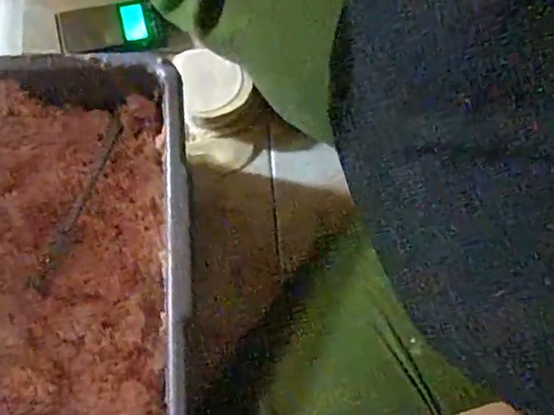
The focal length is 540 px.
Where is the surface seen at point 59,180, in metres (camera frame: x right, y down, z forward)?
(-0.186, -0.023, 0.442)

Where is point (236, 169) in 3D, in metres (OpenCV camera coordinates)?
(-0.043, -0.038, 0.538)

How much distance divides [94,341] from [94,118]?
180 millimetres

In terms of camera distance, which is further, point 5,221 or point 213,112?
point 213,112

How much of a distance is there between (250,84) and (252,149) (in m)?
0.063

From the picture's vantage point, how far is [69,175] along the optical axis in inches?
17.50

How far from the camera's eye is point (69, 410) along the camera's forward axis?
0.374 m

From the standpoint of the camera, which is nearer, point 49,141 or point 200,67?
point 49,141

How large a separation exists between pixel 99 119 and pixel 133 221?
9.0 centimetres

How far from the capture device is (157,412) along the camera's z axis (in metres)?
0.394

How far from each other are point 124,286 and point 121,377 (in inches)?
2.99

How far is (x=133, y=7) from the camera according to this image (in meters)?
0.570

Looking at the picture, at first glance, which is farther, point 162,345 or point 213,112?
point 213,112

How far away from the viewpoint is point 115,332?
412 millimetres

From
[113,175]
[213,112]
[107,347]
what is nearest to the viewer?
[107,347]

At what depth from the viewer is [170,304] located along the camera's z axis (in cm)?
36.2

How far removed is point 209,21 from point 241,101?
0.260 ft

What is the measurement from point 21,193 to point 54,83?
9.6 cm

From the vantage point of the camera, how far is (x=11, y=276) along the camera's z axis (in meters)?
0.416

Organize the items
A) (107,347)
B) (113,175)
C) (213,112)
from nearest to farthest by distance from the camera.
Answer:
(107,347)
(113,175)
(213,112)

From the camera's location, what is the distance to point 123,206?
452 mm

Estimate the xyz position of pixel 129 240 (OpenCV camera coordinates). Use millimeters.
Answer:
(-127, 28, 449)

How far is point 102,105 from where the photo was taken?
1.433ft
